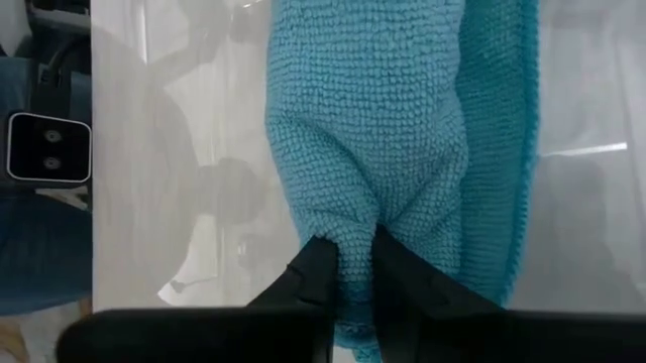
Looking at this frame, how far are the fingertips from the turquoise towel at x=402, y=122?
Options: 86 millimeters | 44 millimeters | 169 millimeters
44 millimeters
